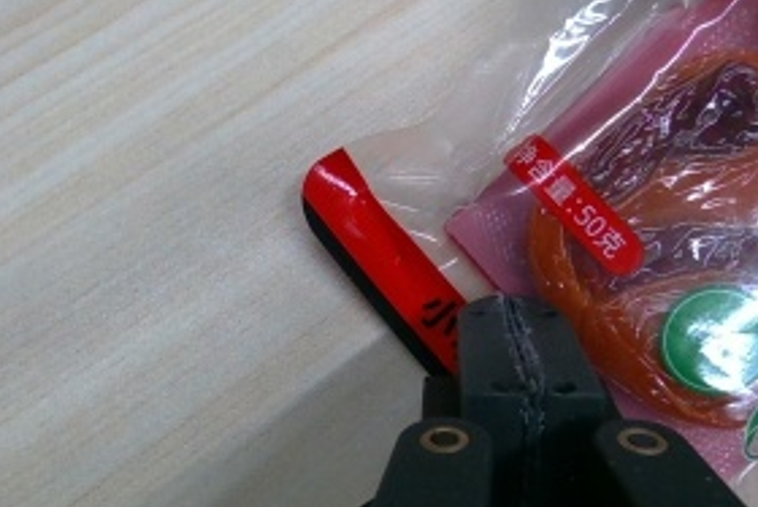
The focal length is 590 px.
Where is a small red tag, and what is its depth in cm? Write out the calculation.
Pixel: (572, 204)
Edges: (518, 147), (637, 266)
Span in pixels = √((637 - 518)² + (266 - 147)²) = 168 px
Physical span ≈ 2.7 cm
Depth = focal length · physical span / span in pixels = 590 · 2.7 / 168 = 9.5 cm
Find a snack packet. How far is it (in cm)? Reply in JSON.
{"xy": [748, 239], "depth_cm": 8.9}
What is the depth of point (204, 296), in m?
0.12
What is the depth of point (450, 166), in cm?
11.9
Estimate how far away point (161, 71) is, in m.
0.12
